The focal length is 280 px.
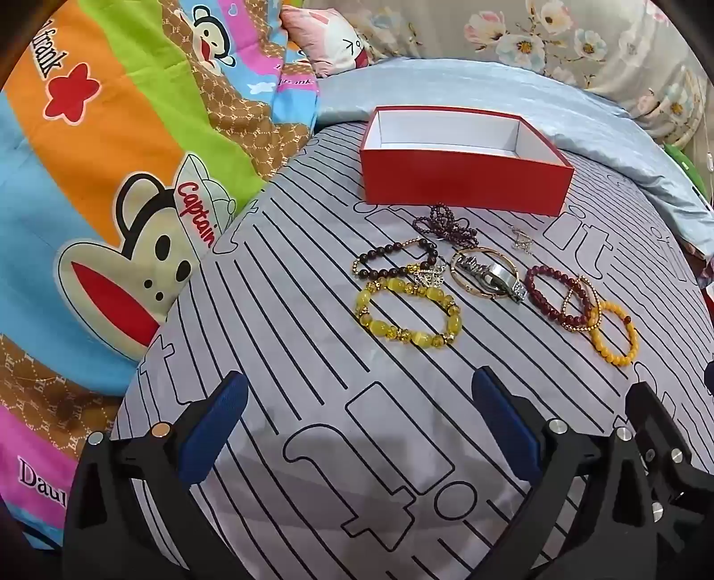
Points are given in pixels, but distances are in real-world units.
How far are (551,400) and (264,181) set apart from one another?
45.1 centimetres

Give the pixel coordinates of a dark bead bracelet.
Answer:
[393, 263]

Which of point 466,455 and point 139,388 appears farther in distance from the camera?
point 139,388

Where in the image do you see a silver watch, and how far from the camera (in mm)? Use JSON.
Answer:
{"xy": [489, 272], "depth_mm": 199}

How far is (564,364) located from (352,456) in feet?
0.533

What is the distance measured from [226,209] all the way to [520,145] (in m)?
0.431

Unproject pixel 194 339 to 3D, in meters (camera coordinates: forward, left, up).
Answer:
(0.206, 0.141, -0.042)

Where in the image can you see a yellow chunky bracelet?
[408,312]

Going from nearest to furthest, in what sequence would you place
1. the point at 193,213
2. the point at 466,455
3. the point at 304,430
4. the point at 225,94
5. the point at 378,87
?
the point at 466,455 → the point at 304,430 → the point at 193,213 → the point at 225,94 → the point at 378,87

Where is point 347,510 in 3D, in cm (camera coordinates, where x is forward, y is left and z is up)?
(12.2, 0.6, -12.7)

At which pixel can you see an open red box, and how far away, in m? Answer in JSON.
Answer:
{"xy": [464, 183], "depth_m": 0.244}

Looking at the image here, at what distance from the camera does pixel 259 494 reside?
12.9cm

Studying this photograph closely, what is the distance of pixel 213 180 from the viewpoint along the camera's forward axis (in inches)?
10.79

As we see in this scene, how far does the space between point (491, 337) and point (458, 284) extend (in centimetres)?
5.3

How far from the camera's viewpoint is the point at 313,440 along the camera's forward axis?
15.2 cm

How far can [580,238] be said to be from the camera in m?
0.224

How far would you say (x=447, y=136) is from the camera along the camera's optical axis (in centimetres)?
36.0

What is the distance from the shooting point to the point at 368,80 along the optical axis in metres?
0.607

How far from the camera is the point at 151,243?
0.692 ft

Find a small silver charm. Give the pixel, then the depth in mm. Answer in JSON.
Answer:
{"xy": [522, 239], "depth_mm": 232}

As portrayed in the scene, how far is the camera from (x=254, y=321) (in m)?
0.213

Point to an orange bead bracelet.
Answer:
[614,333]
